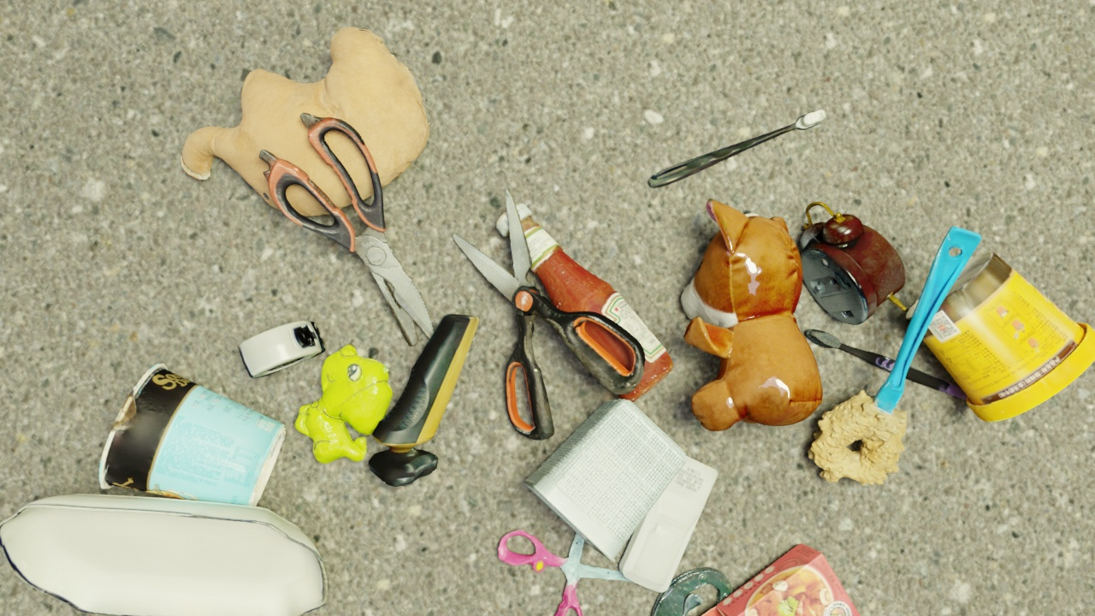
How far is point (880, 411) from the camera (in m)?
0.665
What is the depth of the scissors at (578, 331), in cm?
69.5
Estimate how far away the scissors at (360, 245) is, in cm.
68.6
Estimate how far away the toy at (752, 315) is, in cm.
69.8
